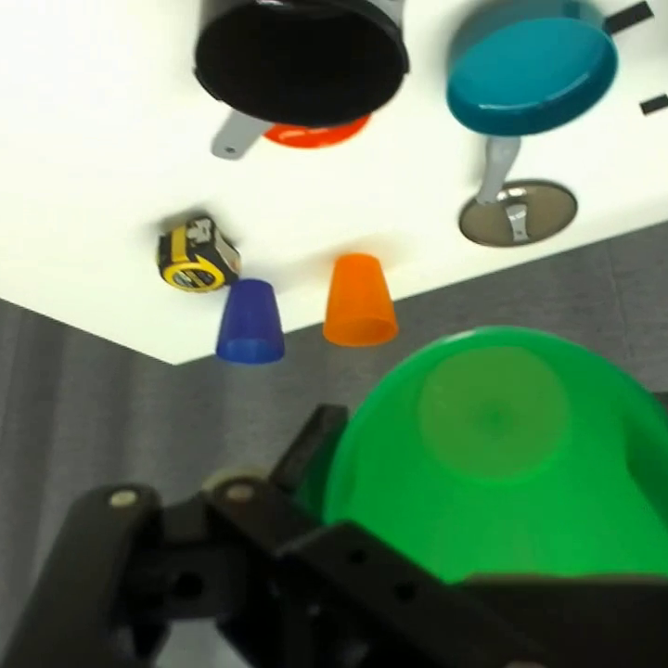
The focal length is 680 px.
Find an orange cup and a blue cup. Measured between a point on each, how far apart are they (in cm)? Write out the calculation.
Orange cup: at (359, 301), depth ≈ 69.5 cm
Blue cup: at (250, 319), depth ≈ 73.4 cm
Difference across the image ≈ 11.9 cm
Depth difference = 73.4 - 69.5 = 3.9 cm
Distance = √(difference across the image² + depth difference²) = √(11.9² + 3.9²) = 12.5 cm
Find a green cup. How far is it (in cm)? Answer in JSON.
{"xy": [498, 520], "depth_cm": 16.1}
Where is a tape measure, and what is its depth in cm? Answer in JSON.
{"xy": [199, 255], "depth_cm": 62.6}
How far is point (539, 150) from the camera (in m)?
0.57
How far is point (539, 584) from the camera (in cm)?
9.5
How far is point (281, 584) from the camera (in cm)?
9.6
